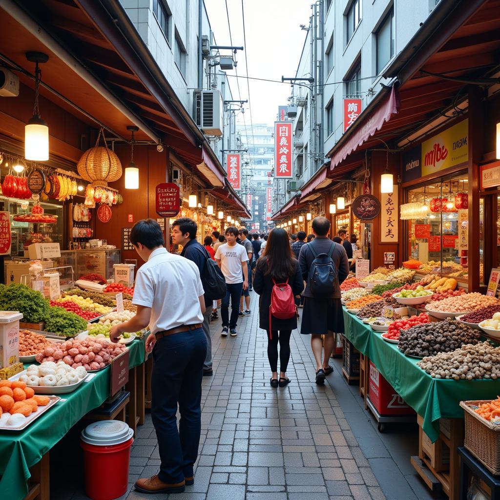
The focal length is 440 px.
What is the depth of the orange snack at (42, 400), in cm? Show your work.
Opposite edges: (32, 399), (50, 400)
Physical size ≈ 12.2 cm
Size in the image = √((50 - 32)² + (400 - 399)²) = 18 px
Distance = focal length · physical size / size in the image = 440 · 12.2 / 18 = 298.2 cm
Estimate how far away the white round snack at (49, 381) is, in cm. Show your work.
Opposite edges: (39, 381), (56, 381)
Physical size ≈ 13.2 cm
Size in the image = 56 - 39 = 17 px
Distance = focal length · physical size / size in the image = 440 · 13.2 / 17 = 341.6 cm
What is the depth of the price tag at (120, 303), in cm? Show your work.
Opposite edges: (118, 292), (120, 312)
Physical size ≈ 28.5 cm
Size in the image = √((120 - 118)² + (312 - 292)²) = 20 px
Distance = focal length · physical size / size in the image = 440 · 28.5 / 20 = 627.0 cm
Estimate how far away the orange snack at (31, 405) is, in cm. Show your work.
Opposite edges: (26, 399), (36, 411)
Physical size ≈ 10.5 cm
Size in the image = √((36 - 26)² + (411 - 399)²) = 16 px
Distance = focal length · physical size / size in the image = 440 · 10.5 / 16 = 288.8 cm
